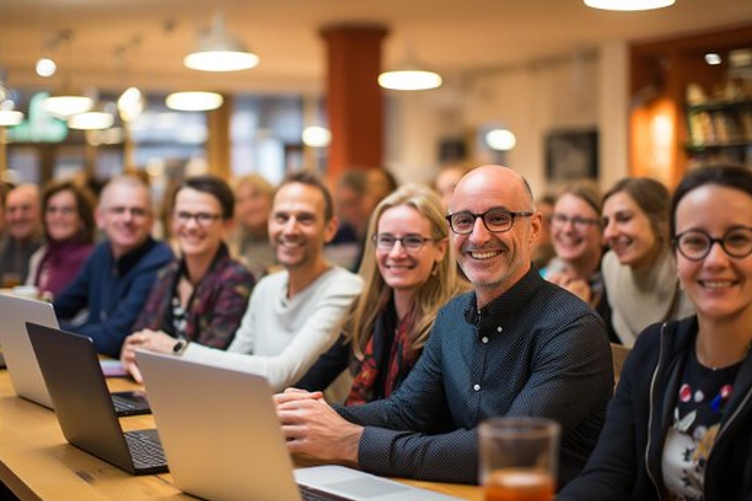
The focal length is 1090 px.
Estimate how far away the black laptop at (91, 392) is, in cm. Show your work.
Edges: (29, 323), (140, 475)
True span ≈ 38.6 cm
Span in pixels = √((140 − 29)² + (475 − 323)²) = 188 px
Distance from the camera = focal length × true span / span in pixels = 1090 × 38.6 / 188 = 223.8 cm
